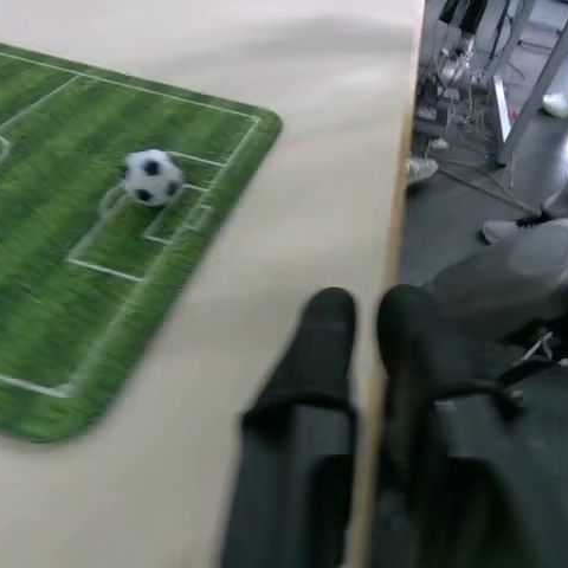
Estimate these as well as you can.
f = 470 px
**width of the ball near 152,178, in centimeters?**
2.4 cm

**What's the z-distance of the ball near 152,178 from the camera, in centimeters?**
18.7 cm

